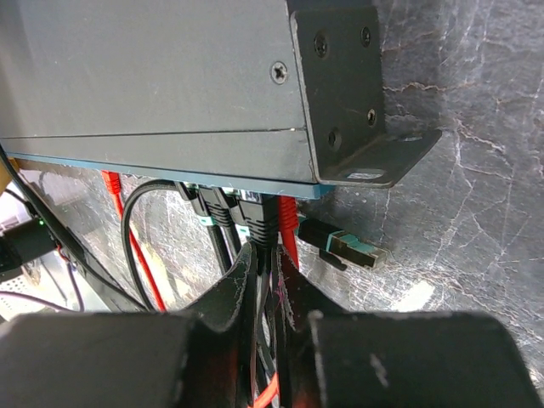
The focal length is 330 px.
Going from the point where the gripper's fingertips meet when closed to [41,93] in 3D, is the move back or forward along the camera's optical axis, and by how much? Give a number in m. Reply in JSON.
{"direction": "forward", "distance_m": 0.049}

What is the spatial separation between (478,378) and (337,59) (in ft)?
0.260

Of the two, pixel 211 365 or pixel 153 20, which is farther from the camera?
pixel 153 20

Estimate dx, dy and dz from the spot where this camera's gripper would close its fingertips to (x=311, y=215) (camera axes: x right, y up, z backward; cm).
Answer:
(2.2, 1.6, -1.0)

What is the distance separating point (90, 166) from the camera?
19.8 cm

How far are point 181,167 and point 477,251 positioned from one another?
0.113 m

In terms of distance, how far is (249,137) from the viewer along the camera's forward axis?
0.099m

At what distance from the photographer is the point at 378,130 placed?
112 mm

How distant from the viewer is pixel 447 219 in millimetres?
117

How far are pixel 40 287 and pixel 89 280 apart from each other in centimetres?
49.3

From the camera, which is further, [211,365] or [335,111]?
[335,111]

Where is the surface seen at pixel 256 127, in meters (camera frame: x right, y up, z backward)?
(-0.004, 0.022, -0.096)

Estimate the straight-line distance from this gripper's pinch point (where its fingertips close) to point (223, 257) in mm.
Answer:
34

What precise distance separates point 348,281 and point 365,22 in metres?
0.113

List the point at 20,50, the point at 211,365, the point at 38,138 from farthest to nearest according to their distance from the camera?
the point at 38,138
the point at 20,50
the point at 211,365

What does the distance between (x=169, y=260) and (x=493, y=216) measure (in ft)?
0.846

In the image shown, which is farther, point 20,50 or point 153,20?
point 20,50

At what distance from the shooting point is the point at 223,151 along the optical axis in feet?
0.362

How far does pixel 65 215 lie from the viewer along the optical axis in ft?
1.604

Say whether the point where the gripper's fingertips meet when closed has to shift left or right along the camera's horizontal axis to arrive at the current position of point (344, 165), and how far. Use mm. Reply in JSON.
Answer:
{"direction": "right", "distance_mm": 23}

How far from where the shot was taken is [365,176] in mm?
84

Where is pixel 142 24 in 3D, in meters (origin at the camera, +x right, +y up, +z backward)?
(-0.042, 0.060, -0.109)

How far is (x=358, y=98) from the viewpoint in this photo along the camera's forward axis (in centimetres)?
9.9

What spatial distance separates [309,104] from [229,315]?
0.176 feet

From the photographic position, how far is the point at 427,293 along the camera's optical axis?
136mm

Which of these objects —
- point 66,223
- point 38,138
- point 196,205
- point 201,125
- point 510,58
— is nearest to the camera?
point 510,58

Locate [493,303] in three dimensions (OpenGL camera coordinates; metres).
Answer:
(0.081, -0.036, -0.119)
